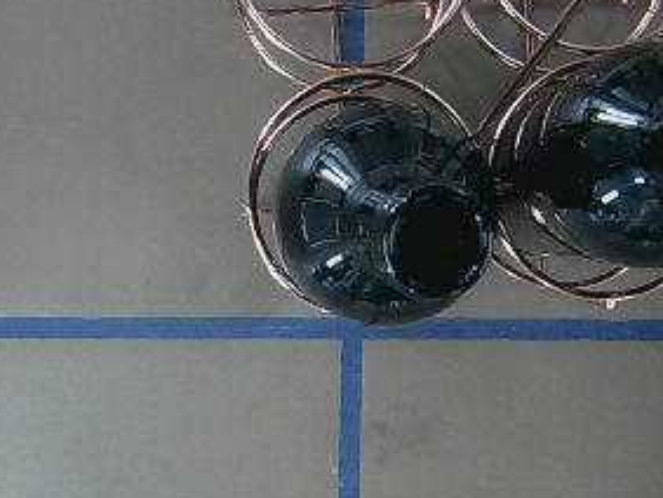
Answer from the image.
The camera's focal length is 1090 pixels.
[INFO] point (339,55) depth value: 0.500 m.
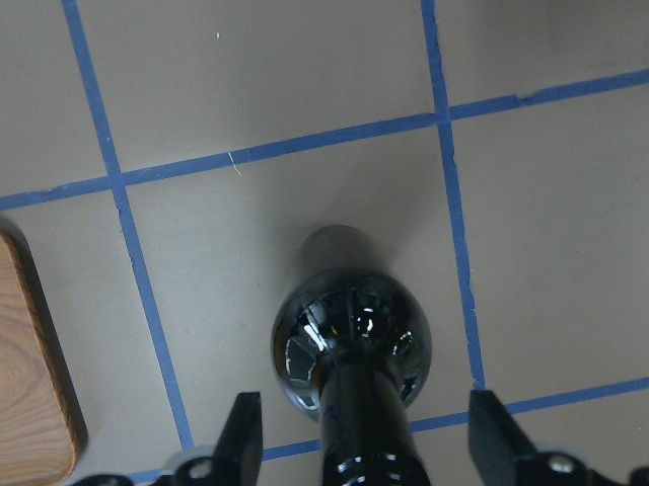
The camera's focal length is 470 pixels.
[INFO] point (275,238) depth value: 0.352 m.
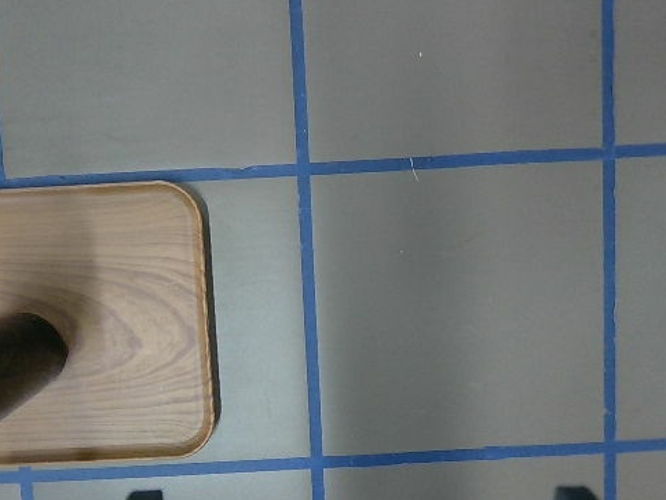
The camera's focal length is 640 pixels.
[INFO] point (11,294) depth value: 0.504 m.
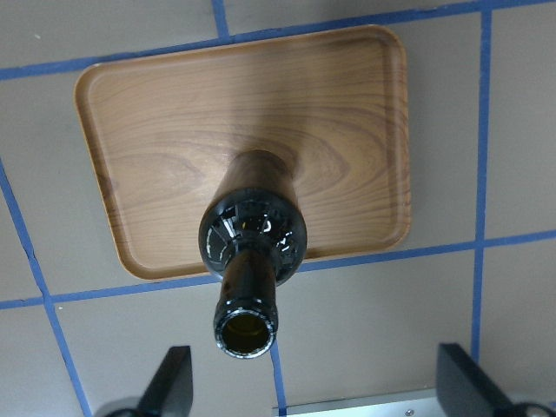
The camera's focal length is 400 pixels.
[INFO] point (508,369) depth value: 0.503 m.
